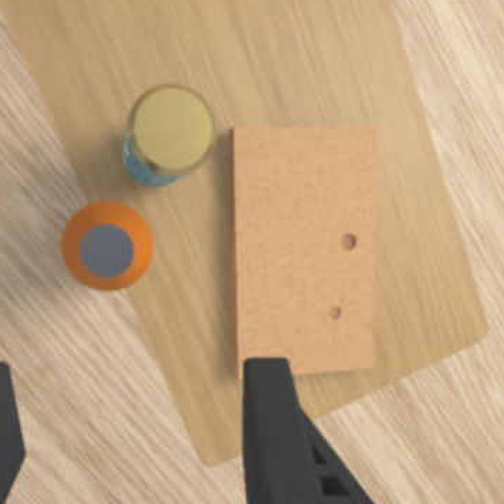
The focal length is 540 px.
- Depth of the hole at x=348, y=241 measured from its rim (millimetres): 6
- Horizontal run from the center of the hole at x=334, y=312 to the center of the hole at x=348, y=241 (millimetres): 62
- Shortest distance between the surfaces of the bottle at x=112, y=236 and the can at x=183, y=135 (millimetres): 24
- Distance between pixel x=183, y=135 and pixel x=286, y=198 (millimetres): 156
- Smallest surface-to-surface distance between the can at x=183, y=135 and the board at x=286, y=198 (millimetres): 35
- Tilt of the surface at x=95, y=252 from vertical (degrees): 90
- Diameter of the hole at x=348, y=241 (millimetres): 15
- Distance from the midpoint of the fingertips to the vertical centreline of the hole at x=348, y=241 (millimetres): 197
